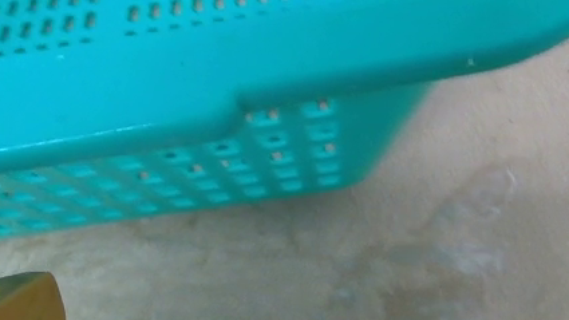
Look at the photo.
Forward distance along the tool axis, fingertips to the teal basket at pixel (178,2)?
Around 151 mm to go.
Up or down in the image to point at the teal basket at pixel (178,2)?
Go up to aim at the teal basket at pixel (178,2).
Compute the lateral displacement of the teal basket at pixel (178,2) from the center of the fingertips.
Maybe 63 mm left.
